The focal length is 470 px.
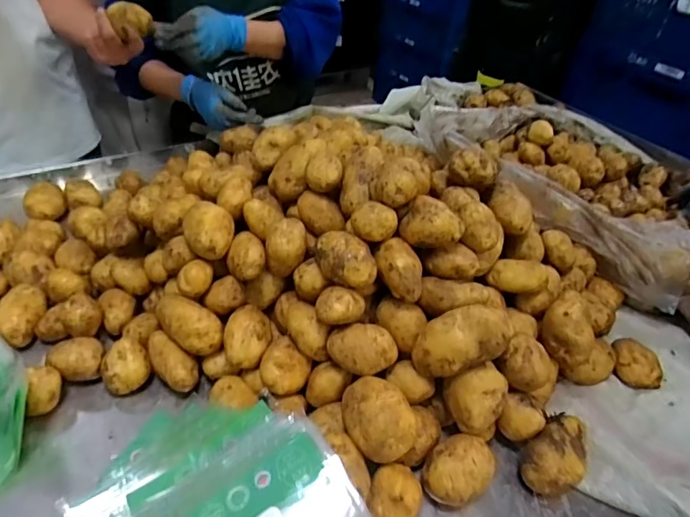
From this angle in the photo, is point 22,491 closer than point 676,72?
Yes

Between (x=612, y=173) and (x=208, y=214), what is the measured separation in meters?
0.846

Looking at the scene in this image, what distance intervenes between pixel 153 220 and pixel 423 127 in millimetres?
750

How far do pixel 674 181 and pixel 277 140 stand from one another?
3.406 ft

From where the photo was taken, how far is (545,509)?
21.86 inches

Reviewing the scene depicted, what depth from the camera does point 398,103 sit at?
1376 mm

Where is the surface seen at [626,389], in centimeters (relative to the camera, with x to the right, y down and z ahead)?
(41.2, 19.2, 68.9)

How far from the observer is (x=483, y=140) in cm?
119.0

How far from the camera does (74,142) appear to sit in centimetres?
110.1

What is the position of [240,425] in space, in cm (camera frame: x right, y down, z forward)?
(-12.2, 19.4, 54.9)

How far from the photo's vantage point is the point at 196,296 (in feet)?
2.091

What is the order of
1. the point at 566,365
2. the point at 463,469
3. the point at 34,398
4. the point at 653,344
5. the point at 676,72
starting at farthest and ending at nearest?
the point at 676,72, the point at 653,344, the point at 566,365, the point at 34,398, the point at 463,469

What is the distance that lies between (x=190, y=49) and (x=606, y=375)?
86.5 centimetres

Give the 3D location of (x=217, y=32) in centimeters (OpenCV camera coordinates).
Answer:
(-23.6, -41.8, 87.1)

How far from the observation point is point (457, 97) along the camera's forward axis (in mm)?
1506

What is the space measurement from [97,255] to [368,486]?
567 mm

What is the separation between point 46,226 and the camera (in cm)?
82.2

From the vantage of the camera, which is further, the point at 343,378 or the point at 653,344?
the point at 653,344

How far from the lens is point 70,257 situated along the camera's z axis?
750 millimetres

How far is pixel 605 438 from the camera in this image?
1.984 ft

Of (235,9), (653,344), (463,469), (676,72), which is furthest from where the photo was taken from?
(676,72)

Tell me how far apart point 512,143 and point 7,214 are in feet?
3.771

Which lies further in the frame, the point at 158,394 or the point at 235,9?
the point at 235,9
